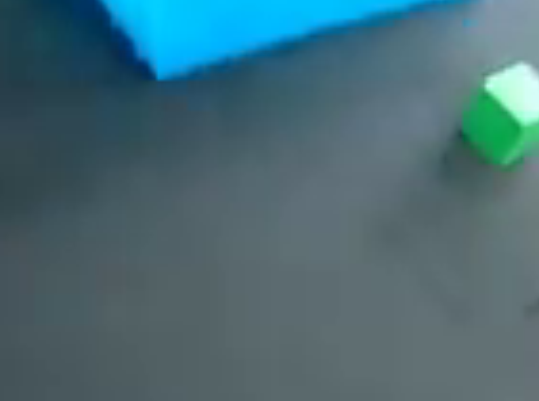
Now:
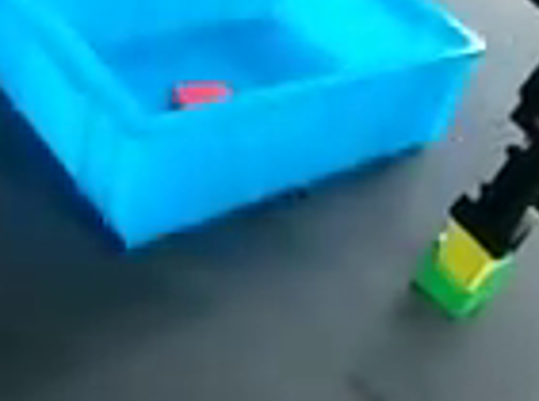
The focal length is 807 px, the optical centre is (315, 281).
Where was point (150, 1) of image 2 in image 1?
out of view
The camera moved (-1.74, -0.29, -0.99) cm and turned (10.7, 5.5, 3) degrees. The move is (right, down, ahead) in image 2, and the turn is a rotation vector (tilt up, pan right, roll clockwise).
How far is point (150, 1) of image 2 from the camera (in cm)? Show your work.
Same point in image 1: out of view, so can't triangulate
Estimated depth ≈ 45.1 cm
